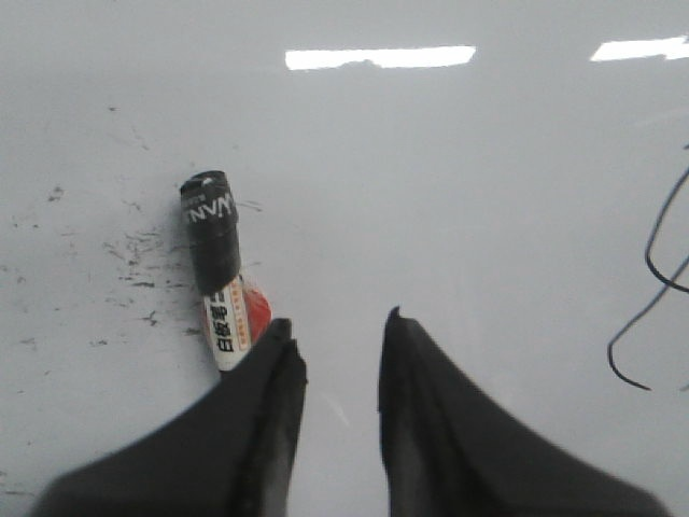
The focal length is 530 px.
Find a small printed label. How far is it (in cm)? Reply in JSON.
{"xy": [226, 307], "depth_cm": 21.0}
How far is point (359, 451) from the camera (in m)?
0.274
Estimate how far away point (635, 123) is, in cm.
24.8
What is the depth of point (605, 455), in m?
0.303
